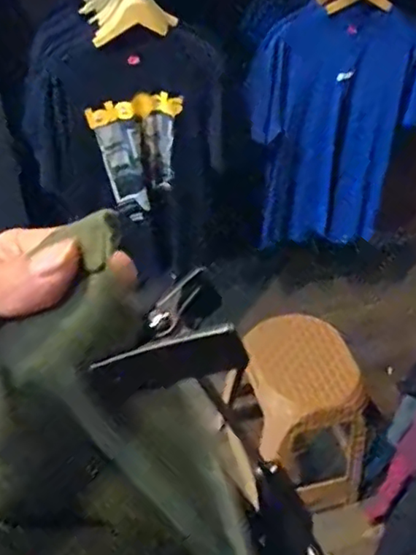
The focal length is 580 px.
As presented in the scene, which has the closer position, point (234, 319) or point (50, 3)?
point (50, 3)

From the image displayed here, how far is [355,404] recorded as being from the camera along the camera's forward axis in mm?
1413

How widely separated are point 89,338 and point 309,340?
53.38 inches

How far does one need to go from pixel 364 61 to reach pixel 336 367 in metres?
0.86

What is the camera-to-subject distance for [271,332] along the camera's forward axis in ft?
5.01

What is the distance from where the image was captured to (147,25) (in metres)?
1.34

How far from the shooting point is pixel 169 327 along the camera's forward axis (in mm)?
184

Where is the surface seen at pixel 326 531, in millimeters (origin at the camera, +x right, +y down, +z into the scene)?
(312, 668, 1534)

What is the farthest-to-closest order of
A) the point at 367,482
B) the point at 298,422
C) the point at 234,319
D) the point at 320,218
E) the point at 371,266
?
the point at 371,266
the point at 234,319
the point at 320,218
the point at 367,482
the point at 298,422

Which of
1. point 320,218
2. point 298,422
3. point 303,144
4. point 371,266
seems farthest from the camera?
point 371,266

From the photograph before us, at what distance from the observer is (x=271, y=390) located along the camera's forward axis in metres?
1.38

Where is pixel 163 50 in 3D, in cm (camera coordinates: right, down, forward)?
(-11.0, -56.4, 144.3)

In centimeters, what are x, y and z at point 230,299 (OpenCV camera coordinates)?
(8.3, 8.1, 215.9)

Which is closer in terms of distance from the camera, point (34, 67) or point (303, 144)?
point (34, 67)

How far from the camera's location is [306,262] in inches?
82.01

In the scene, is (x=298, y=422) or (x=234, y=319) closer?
(x=298, y=422)

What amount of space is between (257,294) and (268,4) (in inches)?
41.85

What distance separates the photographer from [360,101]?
67.55 inches

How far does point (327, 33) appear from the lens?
1.55 m

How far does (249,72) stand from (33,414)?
1.50m

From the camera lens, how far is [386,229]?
250.7 centimetres

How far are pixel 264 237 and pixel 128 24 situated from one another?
84.1 centimetres
